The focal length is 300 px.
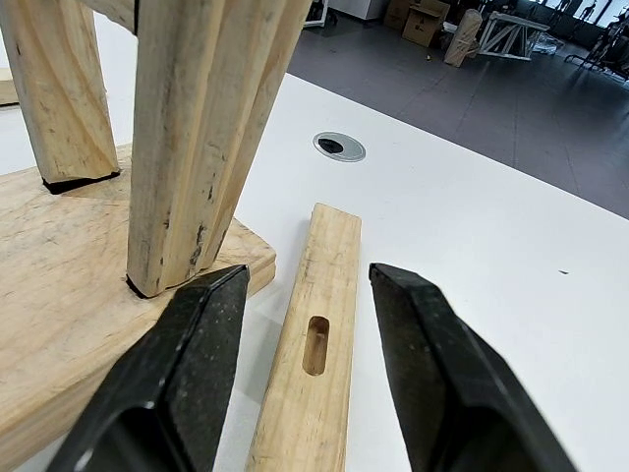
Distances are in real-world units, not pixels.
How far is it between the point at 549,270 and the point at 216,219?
0.888 ft

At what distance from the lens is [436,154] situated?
0.350 meters

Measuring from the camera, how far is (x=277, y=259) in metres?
0.199

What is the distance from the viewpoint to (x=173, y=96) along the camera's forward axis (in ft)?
0.249

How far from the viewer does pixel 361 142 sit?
0.336 metres

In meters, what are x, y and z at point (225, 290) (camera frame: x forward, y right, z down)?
(0.082, -0.024, 0.010)

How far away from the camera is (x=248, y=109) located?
0.090 meters

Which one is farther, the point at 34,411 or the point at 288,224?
the point at 288,224

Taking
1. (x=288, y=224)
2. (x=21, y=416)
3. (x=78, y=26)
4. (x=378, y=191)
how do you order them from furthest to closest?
(x=378, y=191)
(x=288, y=224)
(x=78, y=26)
(x=21, y=416)

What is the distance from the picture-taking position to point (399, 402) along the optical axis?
74mm

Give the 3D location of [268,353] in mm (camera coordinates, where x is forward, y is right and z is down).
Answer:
(157, -22, 52)

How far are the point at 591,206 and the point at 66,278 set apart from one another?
0.485 metres

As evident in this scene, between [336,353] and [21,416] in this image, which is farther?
[336,353]

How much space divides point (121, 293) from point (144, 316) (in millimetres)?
17

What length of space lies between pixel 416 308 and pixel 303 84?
0.428 metres

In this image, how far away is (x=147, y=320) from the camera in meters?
0.125

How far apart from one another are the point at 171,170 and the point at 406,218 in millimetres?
209

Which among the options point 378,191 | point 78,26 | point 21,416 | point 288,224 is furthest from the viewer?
point 378,191

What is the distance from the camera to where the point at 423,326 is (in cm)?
6.2

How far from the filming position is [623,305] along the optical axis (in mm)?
239

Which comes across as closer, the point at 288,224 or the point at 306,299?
the point at 306,299

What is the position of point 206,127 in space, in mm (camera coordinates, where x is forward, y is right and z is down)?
(87, -30, -37)

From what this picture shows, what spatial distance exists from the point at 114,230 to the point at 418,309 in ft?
0.509
